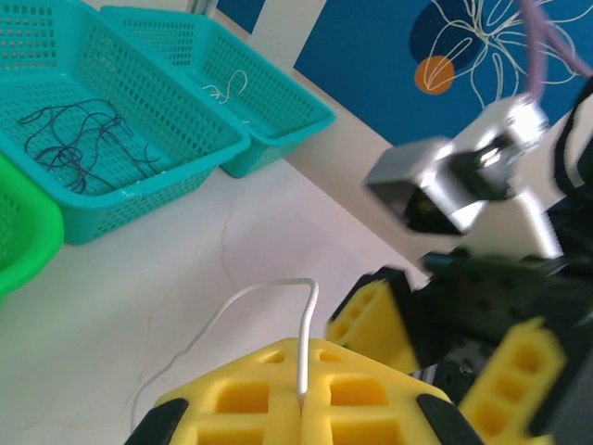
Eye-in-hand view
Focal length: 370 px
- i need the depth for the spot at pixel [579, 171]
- roughly 7.3 inches
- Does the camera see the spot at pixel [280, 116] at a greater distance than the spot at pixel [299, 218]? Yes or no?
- yes
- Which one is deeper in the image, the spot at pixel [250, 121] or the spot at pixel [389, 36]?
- the spot at pixel [250, 121]
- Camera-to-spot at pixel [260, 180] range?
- roughly 23.9 inches
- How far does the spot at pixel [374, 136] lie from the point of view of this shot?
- roughly 26.5 inches
